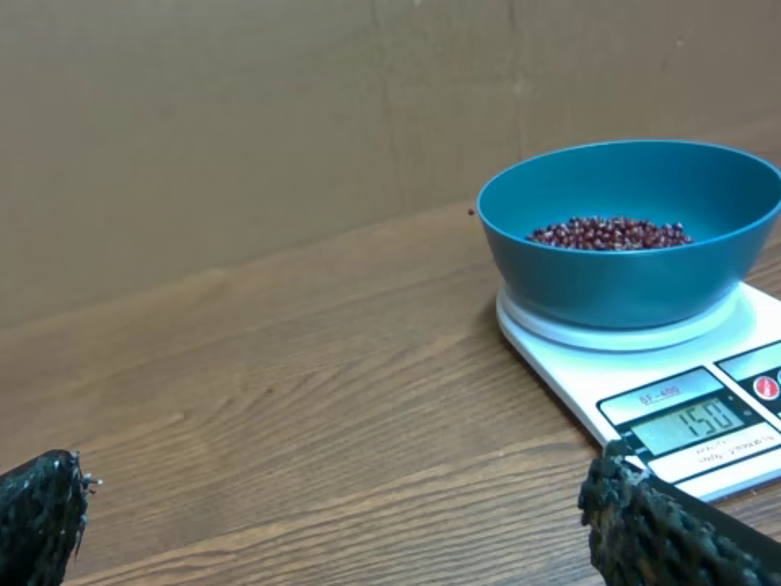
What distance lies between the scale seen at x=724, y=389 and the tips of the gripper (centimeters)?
27.3 centimeters.

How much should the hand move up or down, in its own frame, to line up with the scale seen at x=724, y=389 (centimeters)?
Down by 9.4 centimeters.

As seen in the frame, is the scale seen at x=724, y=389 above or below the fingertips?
Above.

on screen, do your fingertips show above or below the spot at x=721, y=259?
Below.

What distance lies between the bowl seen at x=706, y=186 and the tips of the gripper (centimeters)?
36.5 centimeters.

